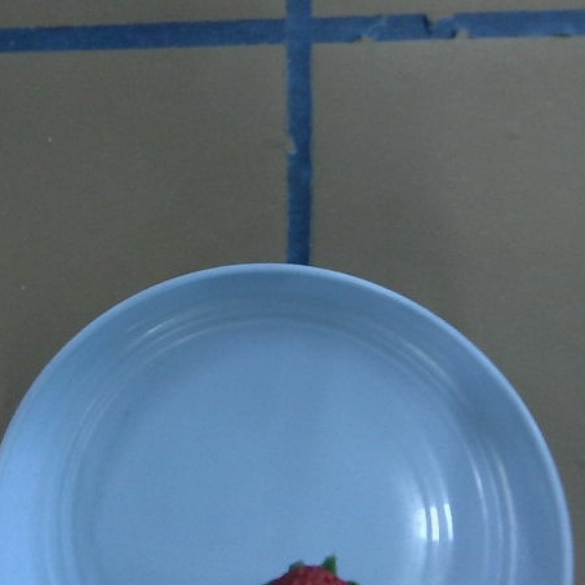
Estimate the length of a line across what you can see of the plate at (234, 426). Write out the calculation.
Physical size: about 18.6 cm
Edges: (1, 441), (545, 441)
Size in the image = 545 - 1 = 544 px
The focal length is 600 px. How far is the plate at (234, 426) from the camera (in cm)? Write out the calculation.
Distance = focal length * physical size / size in the image = 600 * 18.6 / 544 = 20.5 cm
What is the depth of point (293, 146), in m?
0.228
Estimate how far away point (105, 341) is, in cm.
21.2
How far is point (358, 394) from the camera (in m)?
0.221
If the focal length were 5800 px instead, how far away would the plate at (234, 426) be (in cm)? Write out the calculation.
Distance = focal length * physical size / size in the image = 5800 * 18.6 / 544 = 198.3 cm
